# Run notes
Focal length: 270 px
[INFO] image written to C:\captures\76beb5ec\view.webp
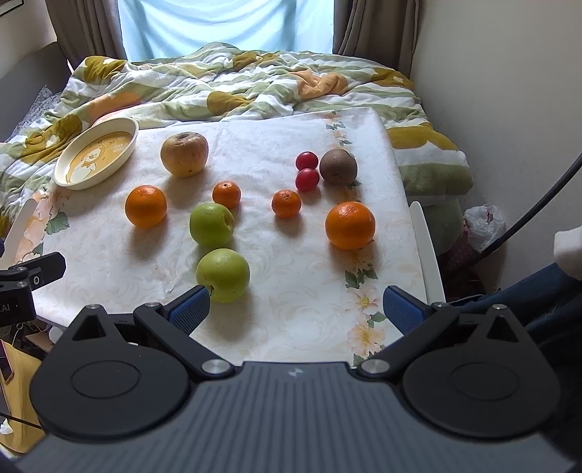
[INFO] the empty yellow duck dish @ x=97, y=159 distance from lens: 40.0 cm
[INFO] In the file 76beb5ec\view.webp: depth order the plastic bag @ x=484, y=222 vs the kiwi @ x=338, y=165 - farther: the plastic bag
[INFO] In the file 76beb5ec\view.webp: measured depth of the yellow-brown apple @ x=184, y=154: 33.2 cm
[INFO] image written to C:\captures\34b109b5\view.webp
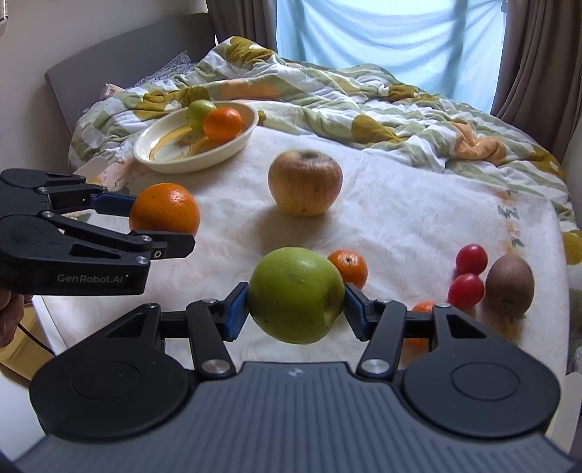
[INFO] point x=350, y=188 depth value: 29.5 cm
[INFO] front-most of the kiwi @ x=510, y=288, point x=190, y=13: the kiwi @ x=510, y=288
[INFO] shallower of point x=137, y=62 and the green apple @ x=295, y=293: the green apple @ x=295, y=293
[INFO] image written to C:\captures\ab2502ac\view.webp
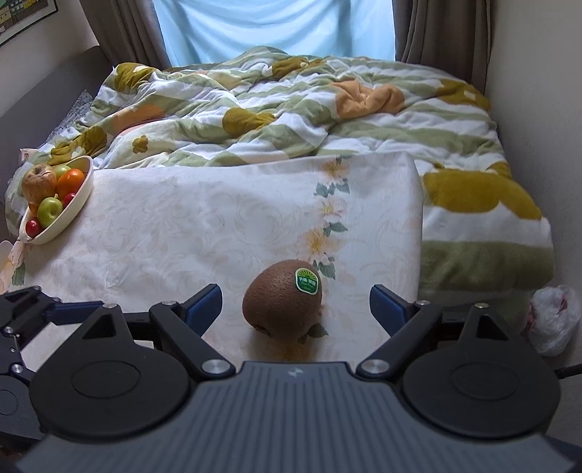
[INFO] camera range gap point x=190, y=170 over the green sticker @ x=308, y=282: 16.6 cm
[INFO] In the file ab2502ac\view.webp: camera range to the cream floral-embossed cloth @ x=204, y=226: 26.6 cm
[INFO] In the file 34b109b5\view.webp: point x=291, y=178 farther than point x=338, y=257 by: 3.2 cm
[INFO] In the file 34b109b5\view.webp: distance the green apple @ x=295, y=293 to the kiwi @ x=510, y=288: 18.2 cm
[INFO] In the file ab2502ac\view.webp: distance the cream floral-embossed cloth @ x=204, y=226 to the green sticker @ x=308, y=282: 13.9 cm
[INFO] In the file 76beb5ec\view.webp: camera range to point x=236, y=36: 125.8 cm
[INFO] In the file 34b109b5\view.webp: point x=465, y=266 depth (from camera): 20.2 cm
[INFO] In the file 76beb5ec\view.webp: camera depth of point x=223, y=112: 77.7 cm
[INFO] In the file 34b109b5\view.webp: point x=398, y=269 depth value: 22.1 cm
